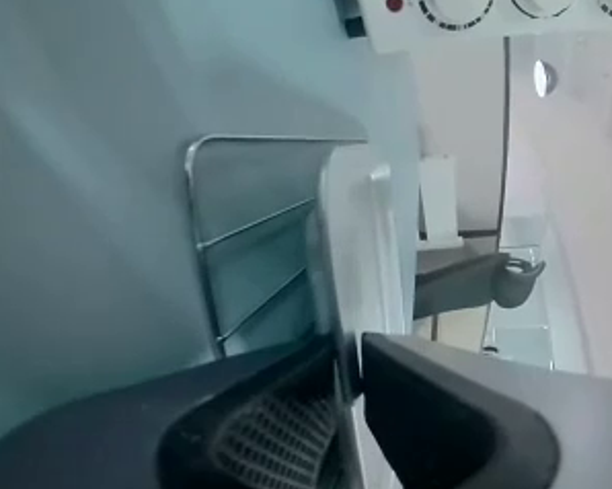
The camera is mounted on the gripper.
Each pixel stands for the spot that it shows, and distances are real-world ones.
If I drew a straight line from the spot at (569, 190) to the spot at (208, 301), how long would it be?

approximately 180.4 in

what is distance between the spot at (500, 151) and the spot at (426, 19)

approximately 29.9 in

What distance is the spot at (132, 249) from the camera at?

approximately 2.9 in

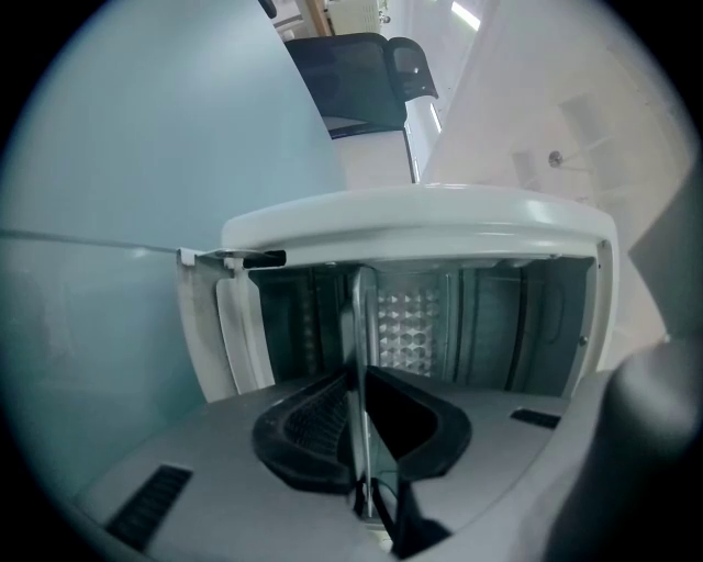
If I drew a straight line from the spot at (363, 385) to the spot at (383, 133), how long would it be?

approximately 29.1 in

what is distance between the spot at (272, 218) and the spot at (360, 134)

approximately 27.0 in

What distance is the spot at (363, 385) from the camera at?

approximately 3.8 in

